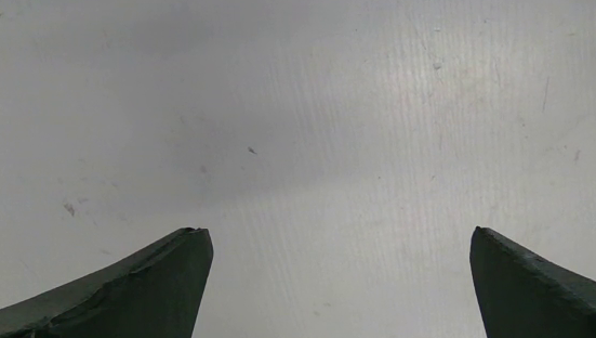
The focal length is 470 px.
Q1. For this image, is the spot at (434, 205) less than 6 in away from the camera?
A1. No.

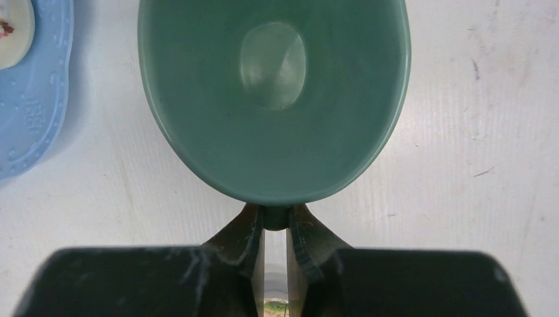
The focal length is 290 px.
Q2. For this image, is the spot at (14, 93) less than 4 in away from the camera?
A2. No.

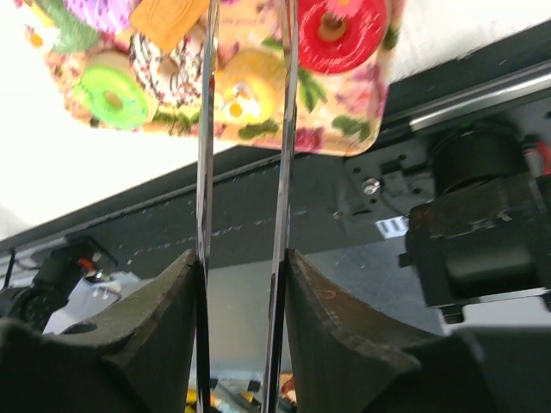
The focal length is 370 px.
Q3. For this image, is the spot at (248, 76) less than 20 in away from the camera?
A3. Yes.

